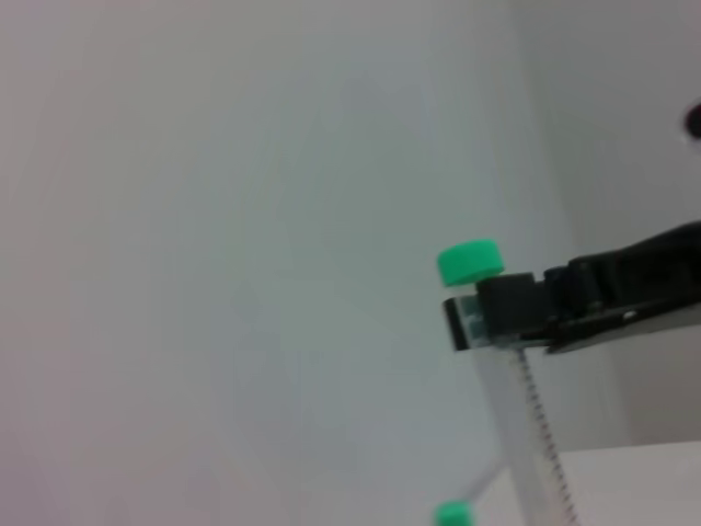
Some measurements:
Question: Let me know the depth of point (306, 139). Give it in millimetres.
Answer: It's 472 millimetres away.

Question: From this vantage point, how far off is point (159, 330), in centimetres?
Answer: Approximately 35.5 centimetres.

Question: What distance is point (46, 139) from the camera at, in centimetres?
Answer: Estimated at 33.5 centimetres.

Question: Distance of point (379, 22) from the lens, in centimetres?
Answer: The depth is 56.4 centimetres.

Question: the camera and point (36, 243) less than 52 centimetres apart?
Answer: Yes

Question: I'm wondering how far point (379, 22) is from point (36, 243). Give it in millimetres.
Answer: Close to 357 millimetres.

